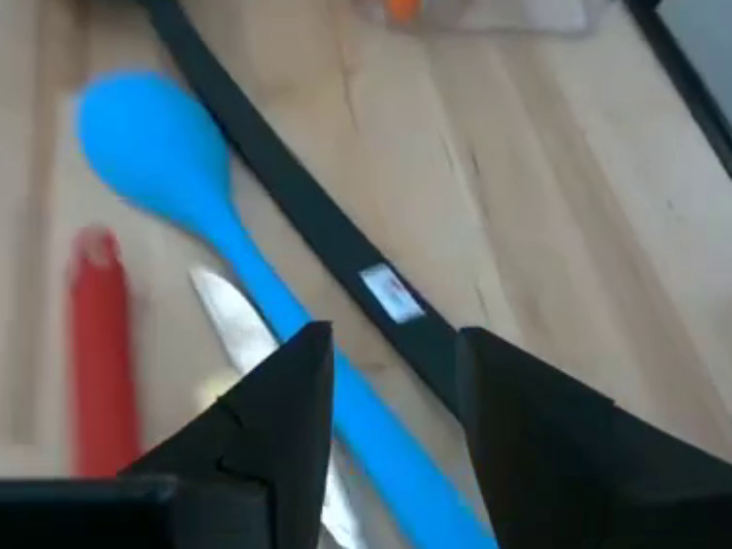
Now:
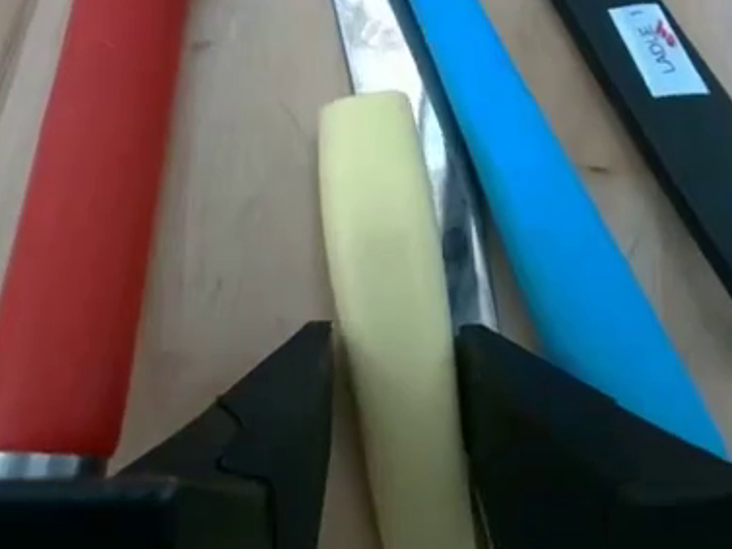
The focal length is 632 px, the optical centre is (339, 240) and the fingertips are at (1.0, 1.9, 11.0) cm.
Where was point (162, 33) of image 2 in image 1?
[119, 361]
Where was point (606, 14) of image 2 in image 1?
[359, 277]
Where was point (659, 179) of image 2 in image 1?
[413, 368]
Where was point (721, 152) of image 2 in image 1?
[437, 345]
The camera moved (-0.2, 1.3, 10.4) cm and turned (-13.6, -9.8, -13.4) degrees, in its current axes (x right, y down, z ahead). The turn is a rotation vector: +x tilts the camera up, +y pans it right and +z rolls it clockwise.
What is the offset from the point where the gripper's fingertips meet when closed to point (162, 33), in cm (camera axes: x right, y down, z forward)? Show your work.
In image 1: (119, 361)
Lens distortion: small
With the camera's turn undone = (119, 361) rotated by (13.6, 9.8, 13.4) degrees = (232, 169)
Shift in y = 169 - 33 = 136 px
Pixels from centre = 169 - 240 = -71 px
Depth = (focal length * move down - pixels from centre * move ahead) / shift = (632 * 1.3 - (-71) * 10.4) / 136 = (821.6 - (-738.4)) / 136 = 1560 / 136 = 11.5 cm
Right of the camera = (x - centre x) * depth / focal length = (162 - 339) * 11.5 / 632 = -3.2 cm
Down from the camera = (y - centre y) * depth / focal length = (33 - 240) * 11.5 / 632 = -3.8 cm
Offset = (right, down, depth) - fingertips = (-3.2, -3.8, 11.5) - (1.0, 1.9, 11.0) = (-4.2, -5.7, 0.5) cm
Is that point where the fingertips would close? no
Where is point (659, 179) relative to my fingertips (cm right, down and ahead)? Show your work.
In image 1: (413, 368)
Lens distortion: small
With the camera's turn undone = (413, 368) rotated by (13.6, 9.8, 13.4) degrees = (507, 245)
Shift in x = 507 - 659 = -152 px
Pixels from centre = 507 - 339 = 168 px
Depth = (focal length * move right - pixels from centre * move ahead) / shift = (632 * (-0.2) - 168 * 10.4) / (-152) = (-126.4 - 1747.2) / (-152) = -1873.6 / (-152) = 12.3 cm
Right of the camera = (x - centre x) * depth / focal length = (659 - 339) * 12.3 / 632 = 6.2 cm
Down from the camera = (y - centre y) * depth / focal length = (179 - 240) * 12.3 / 632 = -1.2 cm
Offset = (right, down, depth) - fingertips = (6.2, -1.2, 12.3) - (1.0, 1.9, 11.0) = (5.2, -3.1, 1.3) cm
Is that point where the fingertips would close? no
